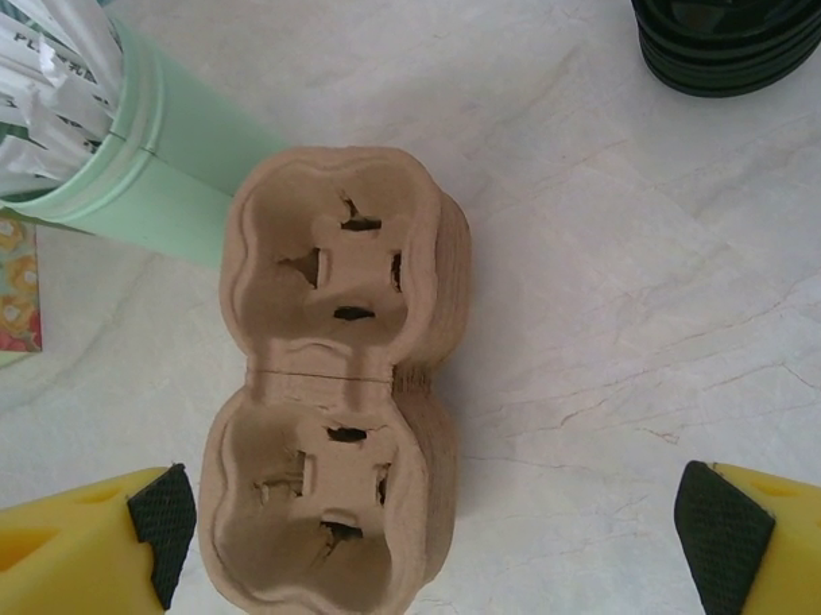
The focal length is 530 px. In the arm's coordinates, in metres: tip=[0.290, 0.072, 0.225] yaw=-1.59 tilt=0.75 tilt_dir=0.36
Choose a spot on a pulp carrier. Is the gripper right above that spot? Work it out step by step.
Pulp carrier: at (337, 386)
Where the gripper would land: (559, 439)
Error right in the picture ≈ -0.082 m
Error up in the picture ≈ 0.025 m
Picture right, in the arm's axes = (cos(yaw), sin(yaw)) = (cos(-1.59), sin(-1.59)) = (-0.019, -1.000)
Picture up, in the arm's axes = (-sin(yaw), cos(yaw)) = (1.000, -0.019)
Move = error right × picture right + error up × picture up = -0.082 × (-0.019, -1.000) + 0.025 × (1.000, -0.019) = (0.027, 0.082) m
Goal = tip + move = (0.290, 0.072) + (0.027, 0.082) = (0.317, 0.154) m
Length of the move = √(0.027² + 0.082²) = 0.086 m
Lined up (within 0.02 m)? 0.086 ≥ 0.02, so no
